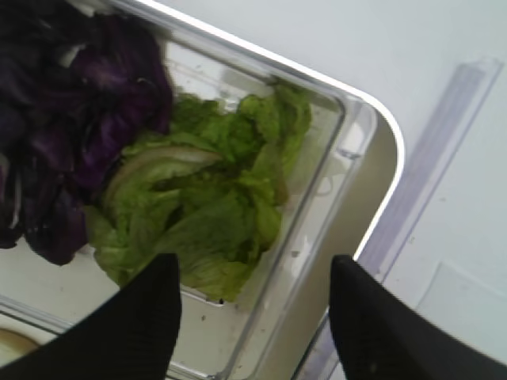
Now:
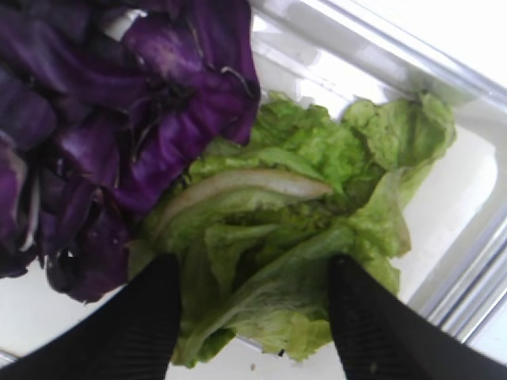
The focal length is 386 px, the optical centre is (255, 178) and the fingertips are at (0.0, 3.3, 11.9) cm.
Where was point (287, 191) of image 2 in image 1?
[187, 160]
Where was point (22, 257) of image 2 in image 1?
[11, 233]
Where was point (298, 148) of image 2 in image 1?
[201, 132]
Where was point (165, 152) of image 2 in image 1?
[105, 142]
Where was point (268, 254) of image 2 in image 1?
[187, 212]
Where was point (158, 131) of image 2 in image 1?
[100, 128]
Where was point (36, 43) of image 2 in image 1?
[5, 72]
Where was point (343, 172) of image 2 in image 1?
[241, 149]
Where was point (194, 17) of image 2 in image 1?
[116, 46]
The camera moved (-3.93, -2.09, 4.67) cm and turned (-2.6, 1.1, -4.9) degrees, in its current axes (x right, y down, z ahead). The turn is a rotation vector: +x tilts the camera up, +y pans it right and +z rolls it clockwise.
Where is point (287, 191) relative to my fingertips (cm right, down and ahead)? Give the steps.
In image 1: (187, 160)
Lens distortion: small
With the camera's turn undone = (187, 160) rotated by (2.6, -1.1, 4.9) degrees = (182, 136)
Parallax in x = 182 - 287 = -105 px
Pixels from centre = 182 - 255 = -73 px
Depth = (focal length · move right - pixels from centre · move ahead) / parallax = (386 · (-3.93) - (-73) · 4.67) / (-105) = (-1516.98 - (-340.91)) / (-105) = -1176.07 / (-105) = 11.2 cm
Right of the camera = (x - centre x) · depth / focal length = (287 - 255) · 11.2 / 386 = 0.9 cm
Down from the camera = (y - centre y) · depth / focal length = (191 - 178) · 11.2 / 386 = 0.4 cm
From the fingertips = (right, down, depth) - fingertips = (0.9, 0.4, 11.2) - (0.0, 3.3, 11.9) = (0.9, -2.9, -0.7) cm
If I closed now, would that point be between the fingertips? no
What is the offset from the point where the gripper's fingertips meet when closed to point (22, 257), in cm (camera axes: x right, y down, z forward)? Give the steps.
In image 1: (11, 233)
Lens distortion: small
With the camera's turn undone = (11, 233) rotated by (2.6, -1.1, 4.9) degrees = (-2, 194)
Parallax in y = 194 - 257 = -63 px
Pixels from centre = 194 - 178 = 16 px
Depth = (focal length · move down - pixels from centre · move ahead) / parallax = (386 · (-2.09) - 16 · 4.67) / (-63) = (-806.74 - 74.72) / (-63) = -881.46 / (-63) = 14.0 cm
Right of the camera = (x - centre x) · depth / focal length = (22 - 255) · 14.0 / 386 = -8.5 cm
Down from the camera = (y - centre y) · depth / focal length = (257 - 178) · 14.0 / 386 = 2.9 cm
From the fingertips = (right, down, depth) - fingertips = (-8.5, 2.9, 14.0) - (0.0, 3.3, 11.9) = (-8.5, -0.4, 2.1) cm
If I closed now, would that point be between the fingertips? no
